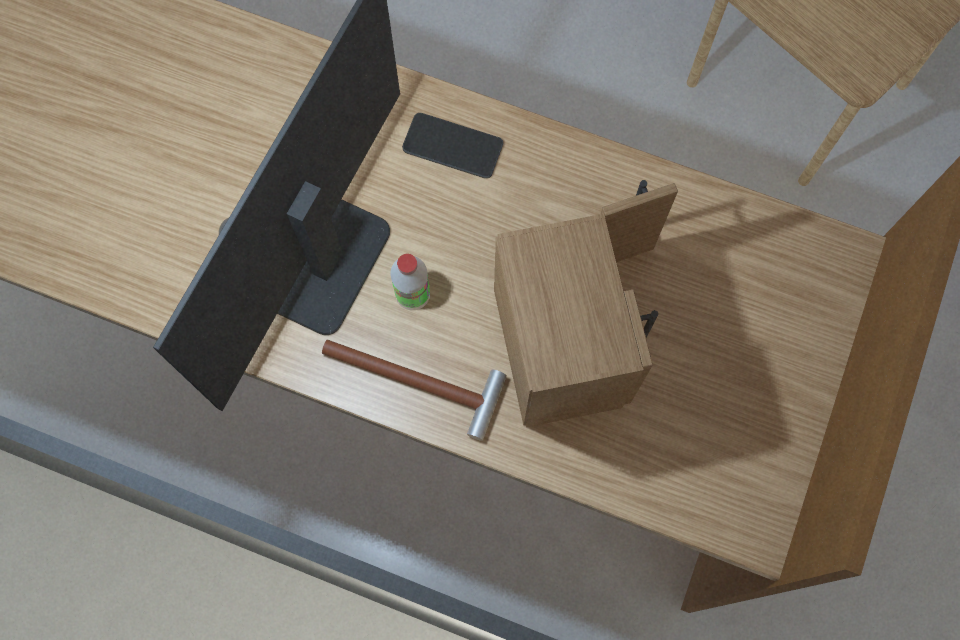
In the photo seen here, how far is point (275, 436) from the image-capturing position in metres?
2.734

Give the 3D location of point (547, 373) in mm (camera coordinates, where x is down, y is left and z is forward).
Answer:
(73, -93, 1599)

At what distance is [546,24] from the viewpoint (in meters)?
3.037

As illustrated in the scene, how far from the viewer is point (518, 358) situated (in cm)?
167.6

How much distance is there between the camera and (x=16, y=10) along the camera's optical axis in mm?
2042

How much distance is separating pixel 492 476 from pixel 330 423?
401 mm

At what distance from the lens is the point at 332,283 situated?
1890 mm

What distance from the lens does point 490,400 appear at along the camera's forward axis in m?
1.820

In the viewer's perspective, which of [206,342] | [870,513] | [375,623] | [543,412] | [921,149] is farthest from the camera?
[921,149]

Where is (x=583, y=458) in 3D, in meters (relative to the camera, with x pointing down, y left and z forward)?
(0.217, -0.162, 1.820)

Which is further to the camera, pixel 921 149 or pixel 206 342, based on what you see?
pixel 921 149

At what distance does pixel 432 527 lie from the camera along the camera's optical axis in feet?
8.773

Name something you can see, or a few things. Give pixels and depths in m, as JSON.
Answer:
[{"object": "hammer", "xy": [428, 384], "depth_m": 1.828}, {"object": "phone", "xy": [452, 145], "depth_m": 1.960}]

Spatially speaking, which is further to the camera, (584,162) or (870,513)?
(584,162)

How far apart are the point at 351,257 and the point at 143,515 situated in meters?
1.110

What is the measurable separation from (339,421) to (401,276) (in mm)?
1045

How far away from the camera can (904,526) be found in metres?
2.673

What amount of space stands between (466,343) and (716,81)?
56.62 inches
